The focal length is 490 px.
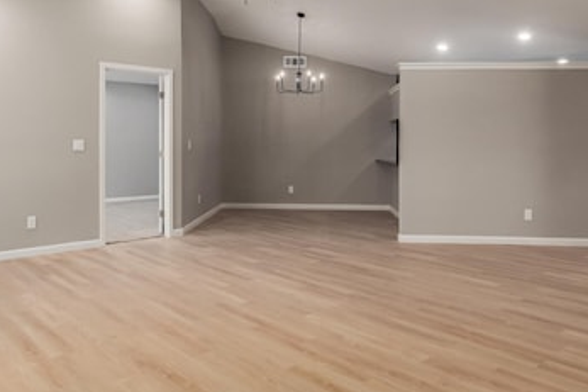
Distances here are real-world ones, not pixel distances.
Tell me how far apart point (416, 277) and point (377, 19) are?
12.1ft

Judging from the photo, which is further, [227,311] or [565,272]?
[565,272]

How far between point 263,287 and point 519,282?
2.17m

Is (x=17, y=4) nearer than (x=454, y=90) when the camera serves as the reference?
Yes

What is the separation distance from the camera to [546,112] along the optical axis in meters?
5.84

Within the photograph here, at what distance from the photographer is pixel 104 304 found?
3.68 m

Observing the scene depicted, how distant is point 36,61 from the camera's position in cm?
500

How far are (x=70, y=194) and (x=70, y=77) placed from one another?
128cm

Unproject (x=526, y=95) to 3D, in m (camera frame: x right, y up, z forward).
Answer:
(2.74, 1.20, 5.83)

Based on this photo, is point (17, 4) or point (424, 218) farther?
point (424, 218)

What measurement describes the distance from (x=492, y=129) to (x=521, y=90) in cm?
57

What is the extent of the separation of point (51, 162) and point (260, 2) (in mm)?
3426

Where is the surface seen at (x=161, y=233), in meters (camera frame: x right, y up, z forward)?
(-1.68, -0.45, 6.32)

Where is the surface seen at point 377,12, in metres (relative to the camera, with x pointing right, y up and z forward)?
(1.08, 2.40, 6.26)

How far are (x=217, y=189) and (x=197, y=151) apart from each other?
1.54m

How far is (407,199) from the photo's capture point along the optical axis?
6065mm

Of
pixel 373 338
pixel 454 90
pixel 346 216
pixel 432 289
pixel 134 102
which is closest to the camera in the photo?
pixel 373 338

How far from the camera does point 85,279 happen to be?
171 inches

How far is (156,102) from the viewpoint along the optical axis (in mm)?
10332

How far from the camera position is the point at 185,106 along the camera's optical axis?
6.41 metres

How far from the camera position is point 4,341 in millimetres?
2988

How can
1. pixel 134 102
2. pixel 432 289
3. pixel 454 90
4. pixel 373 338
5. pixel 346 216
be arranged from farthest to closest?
pixel 134 102, pixel 346 216, pixel 454 90, pixel 432 289, pixel 373 338

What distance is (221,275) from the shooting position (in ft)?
14.8
